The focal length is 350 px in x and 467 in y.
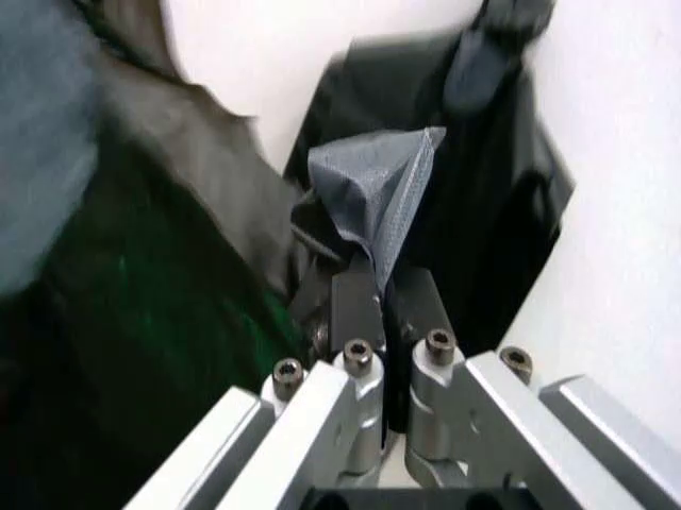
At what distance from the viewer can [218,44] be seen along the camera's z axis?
0.489 metres

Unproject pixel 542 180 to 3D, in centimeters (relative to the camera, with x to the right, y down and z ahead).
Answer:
(20.0, -5.7, 33.4)

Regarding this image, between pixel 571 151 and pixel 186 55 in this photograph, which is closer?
pixel 571 151

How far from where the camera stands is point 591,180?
1.259 ft

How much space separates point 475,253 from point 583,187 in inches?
5.73

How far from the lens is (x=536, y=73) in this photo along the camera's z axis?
1.272 ft

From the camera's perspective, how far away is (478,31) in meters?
0.354

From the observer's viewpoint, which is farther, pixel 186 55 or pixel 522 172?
pixel 186 55

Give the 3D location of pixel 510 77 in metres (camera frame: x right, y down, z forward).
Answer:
(0.178, -0.140, 0.353)

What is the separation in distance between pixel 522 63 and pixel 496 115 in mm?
46

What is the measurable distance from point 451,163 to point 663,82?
0.221 m

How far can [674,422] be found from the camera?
0.384 metres

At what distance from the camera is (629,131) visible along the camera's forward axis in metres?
0.370

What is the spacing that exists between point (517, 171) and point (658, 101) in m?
0.180

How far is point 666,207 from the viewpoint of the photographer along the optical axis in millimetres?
368

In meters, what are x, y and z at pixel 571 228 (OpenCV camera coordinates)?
(0.270, -0.025, 0.394)

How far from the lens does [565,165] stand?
38.9 centimetres

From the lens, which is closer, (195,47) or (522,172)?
(522,172)

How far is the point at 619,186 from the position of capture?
1.237 feet

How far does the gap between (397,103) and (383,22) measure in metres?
0.101

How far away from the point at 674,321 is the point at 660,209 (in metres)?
0.094
